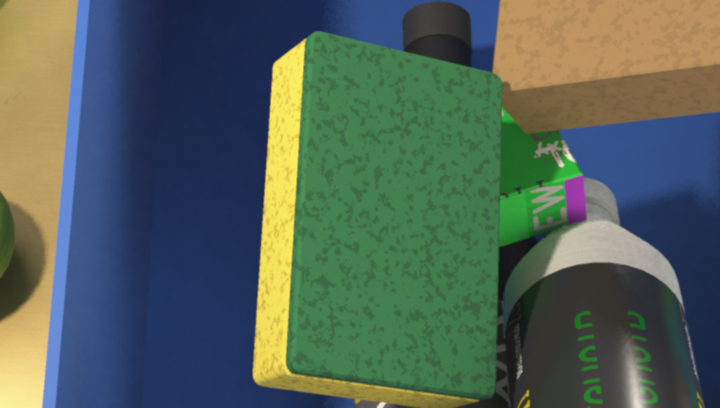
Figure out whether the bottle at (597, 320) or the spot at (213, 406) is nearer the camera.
The bottle at (597, 320)

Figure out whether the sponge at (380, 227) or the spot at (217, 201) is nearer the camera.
The sponge at (380, 227)

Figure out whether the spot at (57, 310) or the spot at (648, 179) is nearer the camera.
The spot at (57, 310)

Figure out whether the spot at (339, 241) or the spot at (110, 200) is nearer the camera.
The spot at (339, 241)

